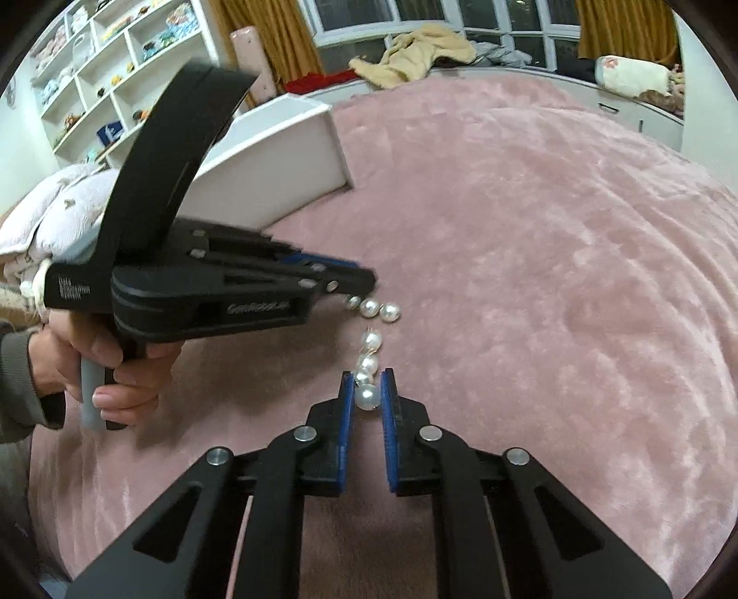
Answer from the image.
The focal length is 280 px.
Q: Is point x=533, y=418 or is point x=372, y=195 the farther one from the camera?
A: Point x=372, y=195
Q: What's the range from the camera to point x=405, y=297?
A: 0.173 meters
Q: How far does the camera sit from point x=290, y=181?
A: 0.261 meters
Q: Is it point x=599, y=358 or point x=579, y=437 that's closer to the camera?
A: Point x=579, y=437
Q: Compute the norm of the vector from point x=200, y=283 to point x=579, y=437.
A: 0.164 meters
Q: Depth of point x=200, y=283 from the viewer?
A: 0.086 meters
